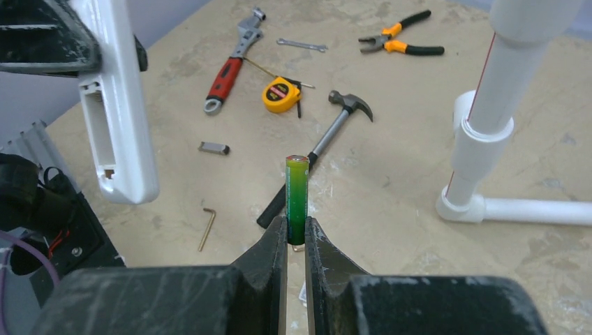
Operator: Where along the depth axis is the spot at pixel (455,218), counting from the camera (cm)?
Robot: approx. 34.4 centimeters
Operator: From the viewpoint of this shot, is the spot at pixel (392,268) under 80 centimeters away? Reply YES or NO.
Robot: YES
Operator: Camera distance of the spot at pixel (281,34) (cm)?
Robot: approx. 60.8 centimeters
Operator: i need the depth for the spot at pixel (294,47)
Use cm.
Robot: approx. 57.8 centimeters
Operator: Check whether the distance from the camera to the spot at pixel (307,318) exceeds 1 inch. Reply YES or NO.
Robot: YES
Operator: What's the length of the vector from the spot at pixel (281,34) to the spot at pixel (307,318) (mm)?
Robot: approx. 634 millimeters
